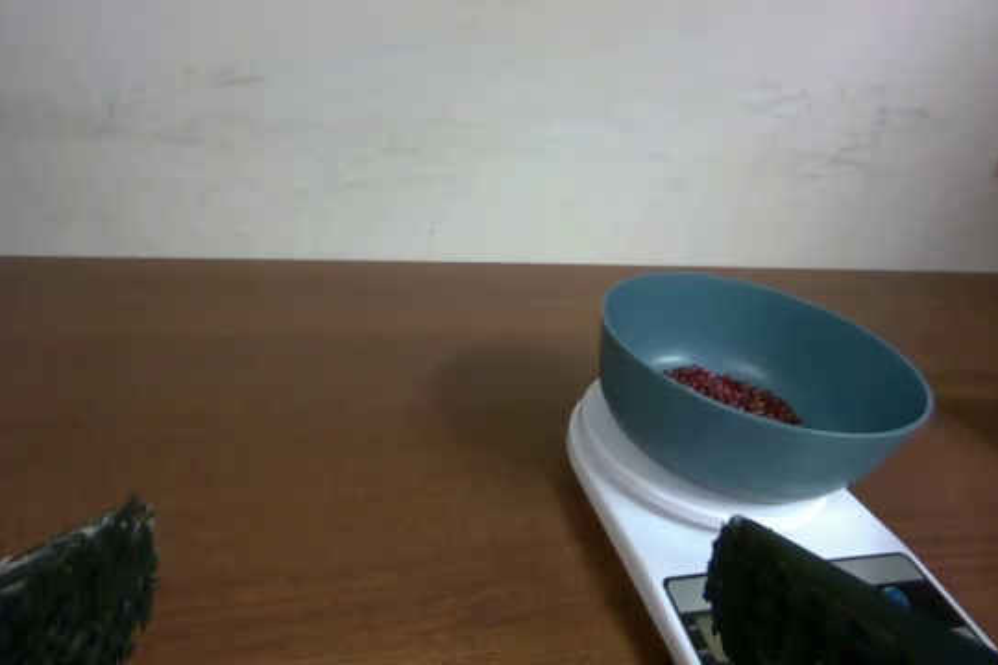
[request] Should the hand be moved left or right to match up with the bowl @ (723, 324)?
A) left
B) right
[reply] B)
[request] With 20 centimeters more along my pointing direction, would I still be short of the bowl @ (723, 324)?
A) Yes
B) No
[reply] A)
